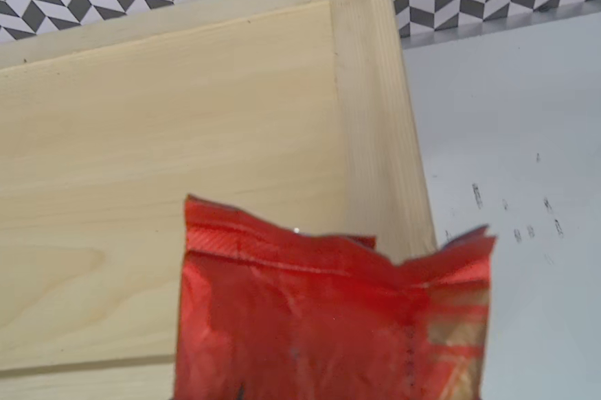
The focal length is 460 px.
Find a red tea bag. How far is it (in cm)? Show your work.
Location: (332, 358)
Opposite edges: (176, 366), (480, 390)
Size in pixels = √((480 − 176)² + (390 − 366)²) = 305 px
Actual size ≈ 4.5 cm
Depth = focal length × actual size / size in pixels = 460 × 4.5 / 305 = 6.8 cm
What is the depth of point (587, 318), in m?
0.321
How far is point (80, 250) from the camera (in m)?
0.179
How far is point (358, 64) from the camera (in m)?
0.189
